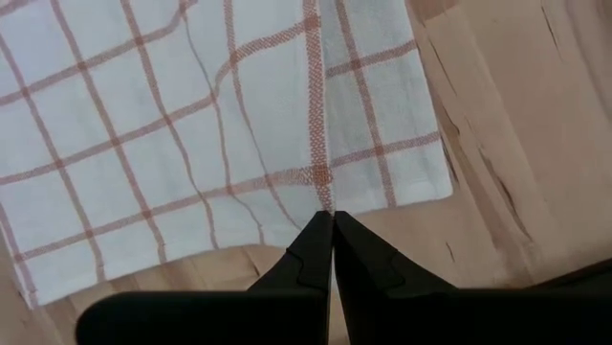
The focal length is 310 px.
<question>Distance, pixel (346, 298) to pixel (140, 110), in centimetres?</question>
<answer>22.7 cm.</answer>
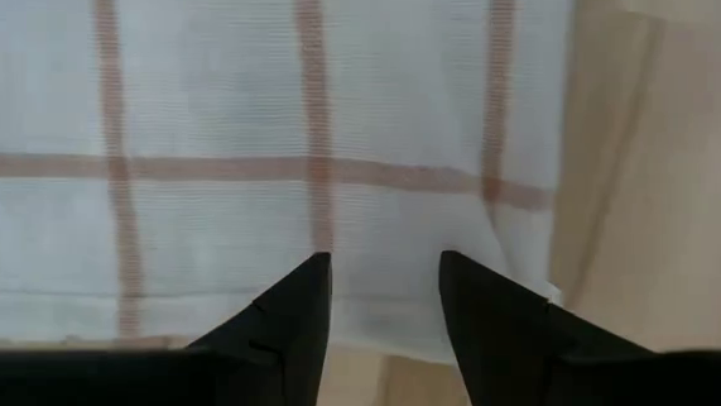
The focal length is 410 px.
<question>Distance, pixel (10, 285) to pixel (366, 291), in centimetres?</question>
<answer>11.2 cm.</answer>
